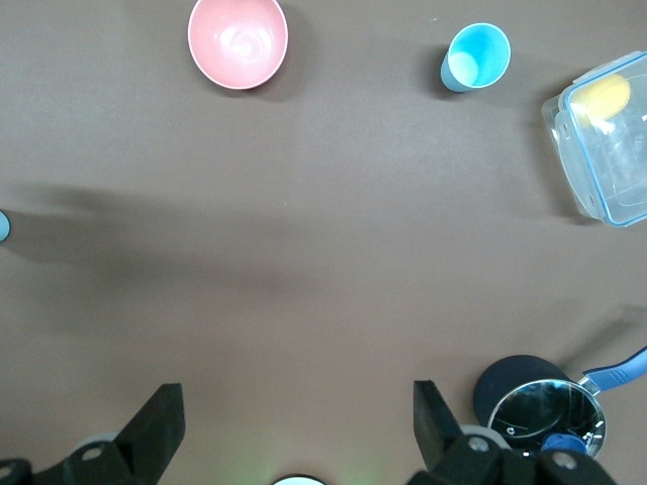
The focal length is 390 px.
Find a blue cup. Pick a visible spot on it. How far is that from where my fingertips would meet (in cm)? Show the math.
Where the fingertips would meet: pixel (300, 386), depth ≈ 16.4 cm
Blue cup: pixel (477, 60), depth ≈ 54.6 cm
Ahead = object depth - fingertip depth = 54.6 - 16.4 = 38.2 cm
Right of the fingertips ≈ 22.4 cm
Down from the fingertips ≈ -31.9 cm
Straight-line distance = √(ahead² + right² + down²) = √(38.2² + 22.4² + (-31.9)²) = 54.6 cm
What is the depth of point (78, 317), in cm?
66.2
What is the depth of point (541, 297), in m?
0.62
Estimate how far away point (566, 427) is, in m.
0.62
